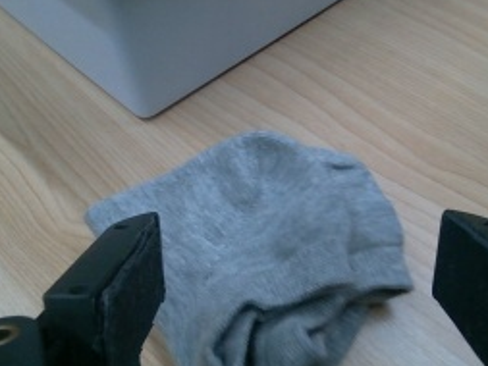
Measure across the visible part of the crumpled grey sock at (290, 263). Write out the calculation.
Physical size ≈ 8.7 cm
Edge pixels: (164, 336), (390, 206)
Size in pixels = √((390 - 164)² + (336 - 206)²) = 261 px
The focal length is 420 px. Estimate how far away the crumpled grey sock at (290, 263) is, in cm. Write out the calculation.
Depth = focal length · physical size / size in pixels = 420 · 8.7 / 261 = 14.0 cm
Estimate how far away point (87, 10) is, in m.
0.16
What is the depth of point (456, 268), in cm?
9.1
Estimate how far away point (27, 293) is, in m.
0.15
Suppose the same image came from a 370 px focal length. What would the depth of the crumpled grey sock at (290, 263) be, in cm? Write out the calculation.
Depth = focal length · physical size / size in pixels = 370 · 8.7 / 261 = 12.3 cm
